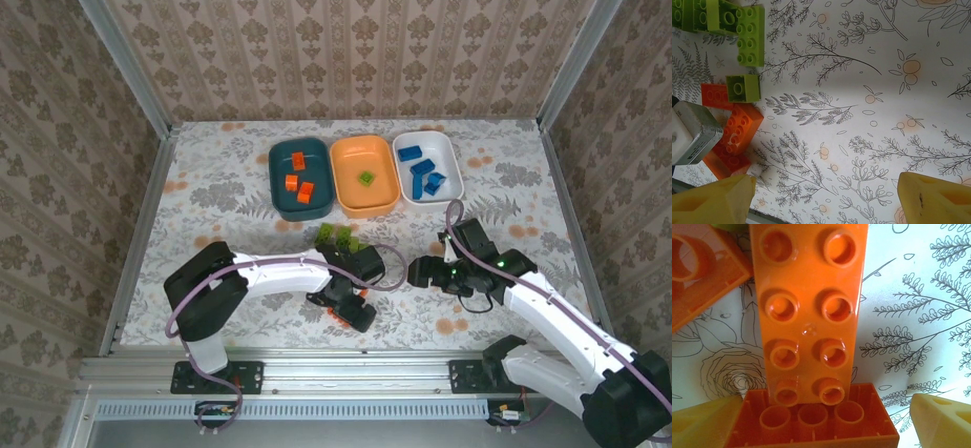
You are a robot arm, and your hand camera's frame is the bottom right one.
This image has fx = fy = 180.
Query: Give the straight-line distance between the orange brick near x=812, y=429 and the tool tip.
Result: approximately 2.4cm
